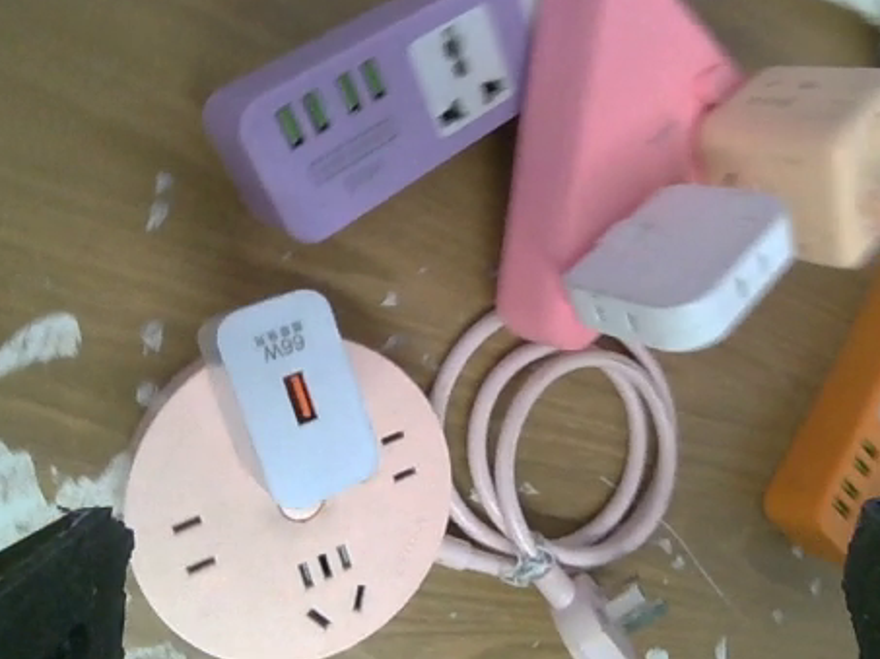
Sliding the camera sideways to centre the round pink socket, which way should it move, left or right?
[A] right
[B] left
B
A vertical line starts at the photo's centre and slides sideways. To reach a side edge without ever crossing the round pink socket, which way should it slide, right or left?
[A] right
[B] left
A
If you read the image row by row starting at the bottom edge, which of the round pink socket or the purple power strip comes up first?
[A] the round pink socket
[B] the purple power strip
A
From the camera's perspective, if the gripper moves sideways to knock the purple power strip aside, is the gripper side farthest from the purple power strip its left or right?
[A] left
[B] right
B
